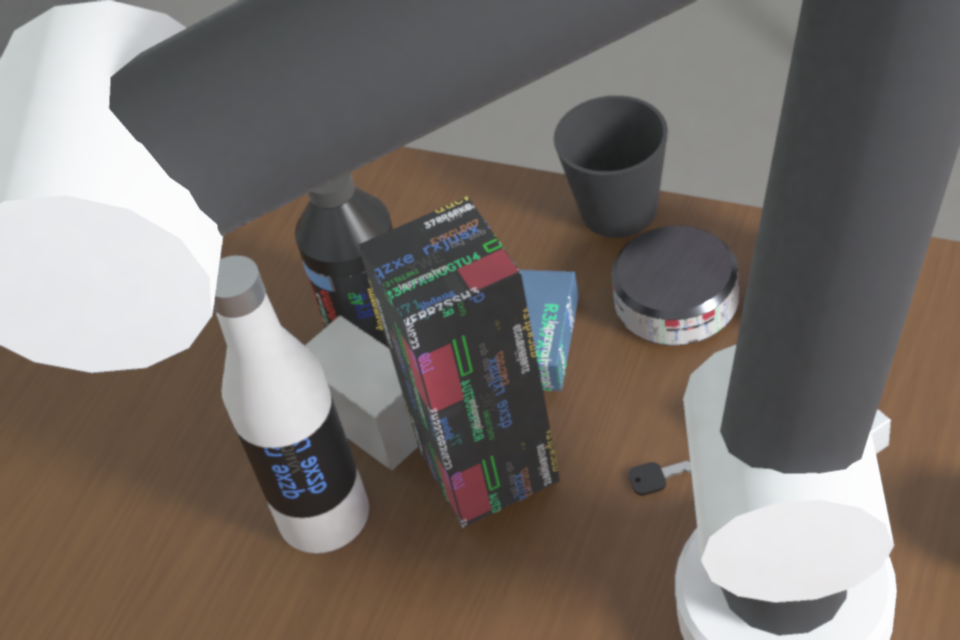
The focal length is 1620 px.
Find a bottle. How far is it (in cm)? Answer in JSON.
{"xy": [286, 418], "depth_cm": 92.3}
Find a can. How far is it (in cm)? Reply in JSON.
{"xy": [675, 285], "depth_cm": 108.1}
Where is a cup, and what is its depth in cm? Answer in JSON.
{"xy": [610, 148], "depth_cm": 117.6}
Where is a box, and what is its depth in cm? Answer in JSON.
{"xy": [365, 391], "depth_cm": 103.0}
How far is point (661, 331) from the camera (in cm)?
108.0
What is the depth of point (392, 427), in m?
1.036
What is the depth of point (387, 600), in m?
0.997
